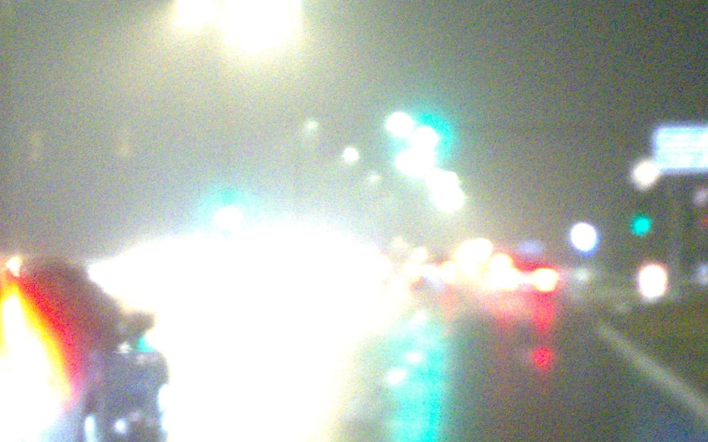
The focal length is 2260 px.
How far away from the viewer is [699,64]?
68617 mm

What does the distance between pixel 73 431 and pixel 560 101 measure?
58.4m

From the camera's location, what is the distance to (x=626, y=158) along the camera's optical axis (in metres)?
68.9

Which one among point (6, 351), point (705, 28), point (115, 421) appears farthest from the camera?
point (705, 28)

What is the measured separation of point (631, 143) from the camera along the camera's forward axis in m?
68.9

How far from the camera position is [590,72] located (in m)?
69.1

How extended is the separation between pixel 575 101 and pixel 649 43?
2.80 meters

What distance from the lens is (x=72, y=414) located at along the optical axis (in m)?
11.3

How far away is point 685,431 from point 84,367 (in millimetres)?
58150

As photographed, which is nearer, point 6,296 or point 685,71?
point 6,296

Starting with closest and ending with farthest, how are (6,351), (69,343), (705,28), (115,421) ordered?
(6,351) → (69,343) → (115,421) → (705,28)

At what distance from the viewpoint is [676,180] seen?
70.6 meters

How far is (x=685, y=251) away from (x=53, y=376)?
5681 centimetres

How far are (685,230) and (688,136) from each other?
2.80 metres

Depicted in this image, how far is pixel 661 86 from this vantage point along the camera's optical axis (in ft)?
226

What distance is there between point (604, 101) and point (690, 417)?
9.86 m

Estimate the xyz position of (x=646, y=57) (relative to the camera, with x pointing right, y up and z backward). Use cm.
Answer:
(882, 490, -6870)

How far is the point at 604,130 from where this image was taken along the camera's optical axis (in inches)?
2716

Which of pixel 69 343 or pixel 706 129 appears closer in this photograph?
pixel 69 343

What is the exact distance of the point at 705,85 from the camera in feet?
225

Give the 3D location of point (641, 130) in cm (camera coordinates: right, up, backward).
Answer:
(870, 275, -6903)

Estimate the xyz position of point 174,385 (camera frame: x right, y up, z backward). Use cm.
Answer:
(-119, -108, -1492)
